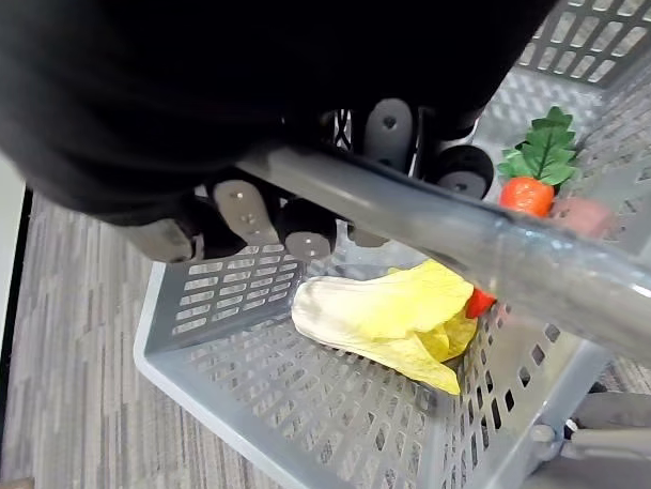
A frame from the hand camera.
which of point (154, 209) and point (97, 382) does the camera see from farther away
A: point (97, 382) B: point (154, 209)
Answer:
A: point (97, 382)
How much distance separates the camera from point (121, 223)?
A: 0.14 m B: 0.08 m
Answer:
B: 0.08 m
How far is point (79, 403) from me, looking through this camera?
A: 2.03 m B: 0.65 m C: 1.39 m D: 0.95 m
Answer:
D: 0.95 m
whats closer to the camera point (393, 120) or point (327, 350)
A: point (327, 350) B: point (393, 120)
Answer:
B: point (393, 120)
